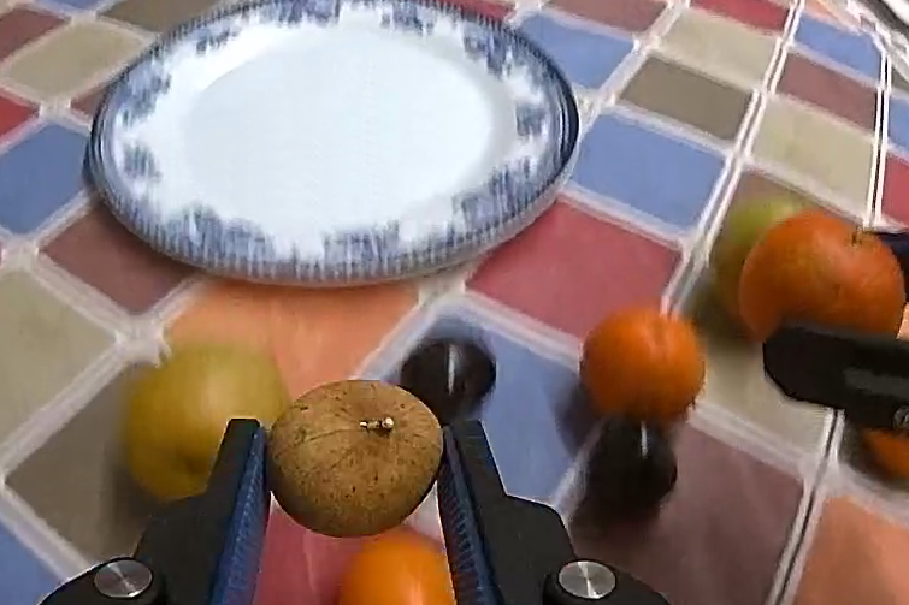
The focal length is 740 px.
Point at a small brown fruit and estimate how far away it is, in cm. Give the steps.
Location: (356, 457)
Edge pixels: (269, 460), (440, 460)
Size in pixels = 440 - 269 = 171 px
True size ~ 2.5 cm
Depth = focal length * true size / size in pixels = 740 * 2.5 / 171 = 10.8 cm
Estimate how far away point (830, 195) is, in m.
0.303
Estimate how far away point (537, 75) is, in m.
0.343
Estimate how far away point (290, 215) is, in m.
0.290
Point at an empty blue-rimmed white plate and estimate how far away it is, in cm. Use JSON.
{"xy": [332, 130], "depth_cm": 33.2}
